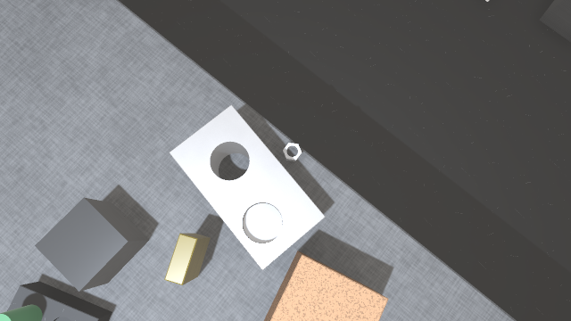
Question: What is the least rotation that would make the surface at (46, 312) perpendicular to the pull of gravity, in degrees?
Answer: 2°

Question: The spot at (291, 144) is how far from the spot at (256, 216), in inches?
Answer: 3 inches

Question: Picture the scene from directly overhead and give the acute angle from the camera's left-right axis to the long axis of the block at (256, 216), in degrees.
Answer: 50°

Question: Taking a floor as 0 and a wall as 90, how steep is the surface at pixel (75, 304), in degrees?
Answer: 88°

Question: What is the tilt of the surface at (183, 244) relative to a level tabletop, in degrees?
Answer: 0°

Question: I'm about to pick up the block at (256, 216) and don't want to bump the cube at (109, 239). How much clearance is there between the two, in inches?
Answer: 3 inches

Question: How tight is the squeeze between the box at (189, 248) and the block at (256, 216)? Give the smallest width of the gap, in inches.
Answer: 1 inch

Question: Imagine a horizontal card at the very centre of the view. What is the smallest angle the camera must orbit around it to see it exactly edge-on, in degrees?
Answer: 79°

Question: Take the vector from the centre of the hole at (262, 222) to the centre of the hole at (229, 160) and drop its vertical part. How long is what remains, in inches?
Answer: 2 inches

